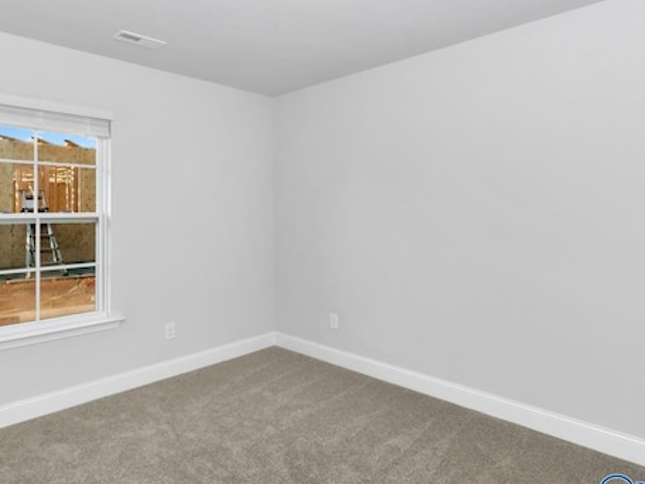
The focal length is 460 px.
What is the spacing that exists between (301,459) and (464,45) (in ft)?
8.86

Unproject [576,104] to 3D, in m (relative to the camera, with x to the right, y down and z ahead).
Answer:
(1.40, -0.77, 2.63)

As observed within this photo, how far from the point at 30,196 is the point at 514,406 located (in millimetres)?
3361

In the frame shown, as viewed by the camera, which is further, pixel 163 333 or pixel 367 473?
pixel 163 333

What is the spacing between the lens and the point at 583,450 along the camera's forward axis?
2649mm

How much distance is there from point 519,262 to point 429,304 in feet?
2.30

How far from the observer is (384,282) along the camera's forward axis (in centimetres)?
359

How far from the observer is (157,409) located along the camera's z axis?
300 cm

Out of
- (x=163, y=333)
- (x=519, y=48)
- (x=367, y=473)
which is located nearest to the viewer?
(x=367, y=473)

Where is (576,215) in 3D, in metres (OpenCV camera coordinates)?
(1.42, -0.15, 2.68)

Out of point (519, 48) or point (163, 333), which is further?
point (163, 333)

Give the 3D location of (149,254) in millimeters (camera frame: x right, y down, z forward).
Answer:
(-1328, 90, 3430)

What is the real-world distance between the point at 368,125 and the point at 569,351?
2042 millimetres

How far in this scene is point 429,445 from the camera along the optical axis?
2.65 metres

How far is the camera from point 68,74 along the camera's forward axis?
2919mm

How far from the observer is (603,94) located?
8.34 ft

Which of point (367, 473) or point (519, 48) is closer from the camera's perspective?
point (367, 473)

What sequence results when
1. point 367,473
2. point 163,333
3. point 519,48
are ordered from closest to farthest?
1. point 367,473
2. point 519,48
3. point 163,333

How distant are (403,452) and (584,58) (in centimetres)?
236

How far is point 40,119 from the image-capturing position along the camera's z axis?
9.25 feet

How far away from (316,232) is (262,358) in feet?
3.92

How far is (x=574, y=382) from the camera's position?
8.97 feet

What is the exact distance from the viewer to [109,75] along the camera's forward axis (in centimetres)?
312
